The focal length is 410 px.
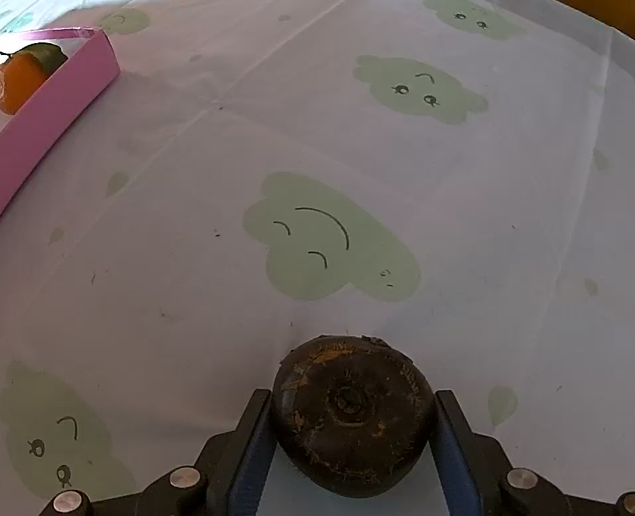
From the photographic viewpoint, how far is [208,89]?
18.6 centimetres

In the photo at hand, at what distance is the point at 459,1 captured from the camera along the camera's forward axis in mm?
227

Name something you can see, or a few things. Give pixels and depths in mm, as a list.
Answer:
- dark round fruit [351, 419]: 98 mm

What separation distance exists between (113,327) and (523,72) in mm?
236

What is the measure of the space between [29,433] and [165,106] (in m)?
0.16

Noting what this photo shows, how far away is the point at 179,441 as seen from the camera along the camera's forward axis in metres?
0.12

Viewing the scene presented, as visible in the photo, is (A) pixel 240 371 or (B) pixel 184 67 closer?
(A) pixel 240 371

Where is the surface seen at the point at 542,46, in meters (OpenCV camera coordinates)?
(0.138, -0.139, 0.205)

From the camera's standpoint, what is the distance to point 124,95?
0.620 feet

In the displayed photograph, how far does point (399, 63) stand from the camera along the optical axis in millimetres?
192

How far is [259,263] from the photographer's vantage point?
14.2 centimetres

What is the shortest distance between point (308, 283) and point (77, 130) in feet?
0.49

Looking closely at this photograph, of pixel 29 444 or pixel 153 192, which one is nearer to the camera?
pixel 29 444

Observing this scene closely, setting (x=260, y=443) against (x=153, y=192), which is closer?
(x=260, y=443)

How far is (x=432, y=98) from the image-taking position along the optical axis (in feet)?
0.59

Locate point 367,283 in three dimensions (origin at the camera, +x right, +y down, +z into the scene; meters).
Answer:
(0.017, 0.009, 0.138)

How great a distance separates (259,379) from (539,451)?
0.314ft

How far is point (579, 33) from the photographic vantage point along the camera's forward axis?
0.711 ft
